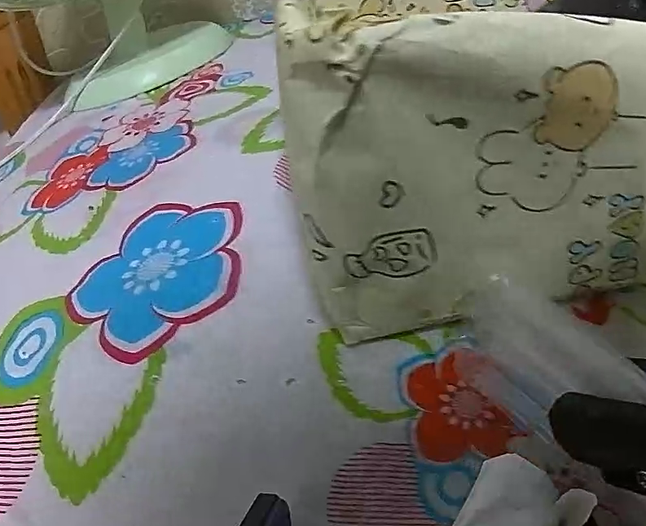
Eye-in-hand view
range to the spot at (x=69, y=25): 0.503 meters
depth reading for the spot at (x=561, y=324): 0.117 meters
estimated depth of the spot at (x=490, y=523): 0.084 meters
